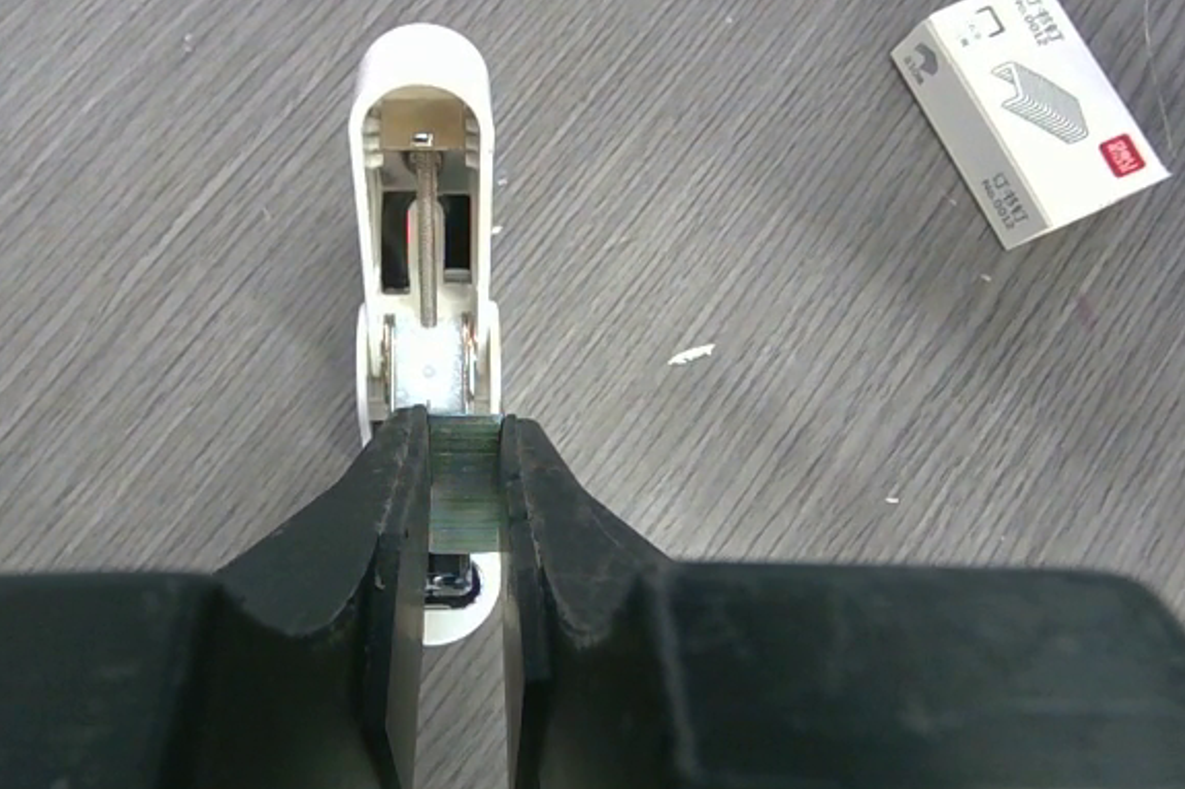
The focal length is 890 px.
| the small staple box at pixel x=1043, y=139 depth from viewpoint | 19.0 cm |
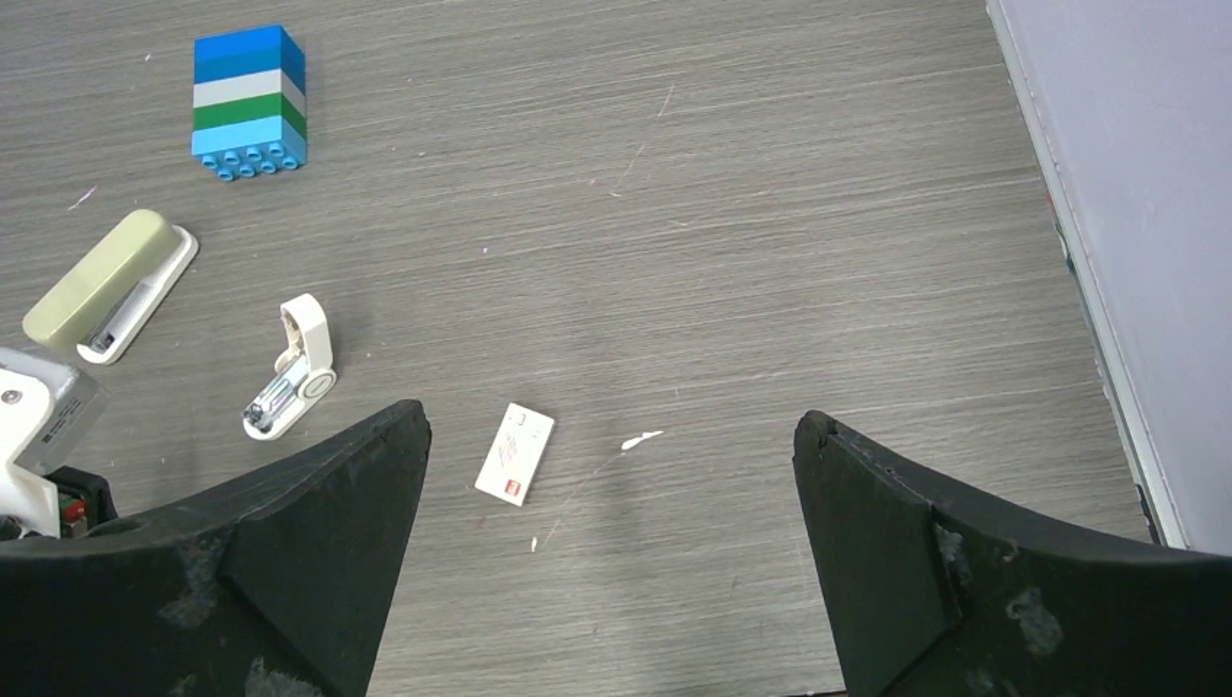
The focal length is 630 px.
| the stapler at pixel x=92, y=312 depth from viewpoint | 38.9 cm |
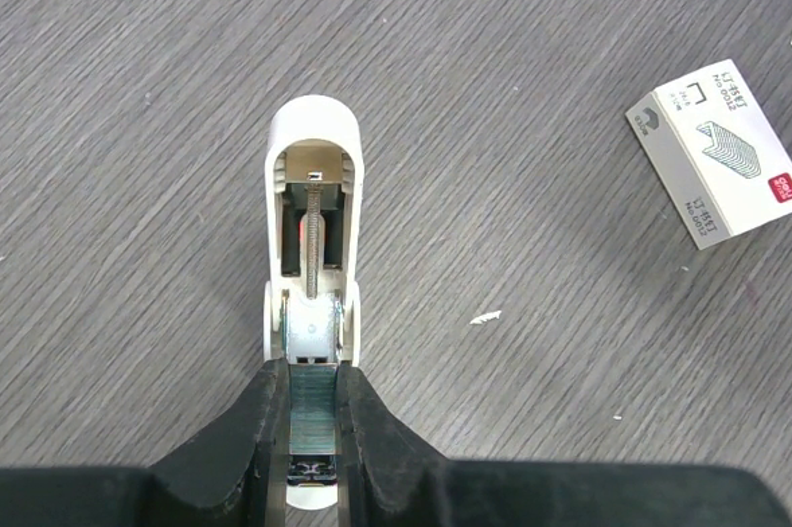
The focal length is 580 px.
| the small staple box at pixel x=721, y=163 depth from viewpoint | 18.2 cm |
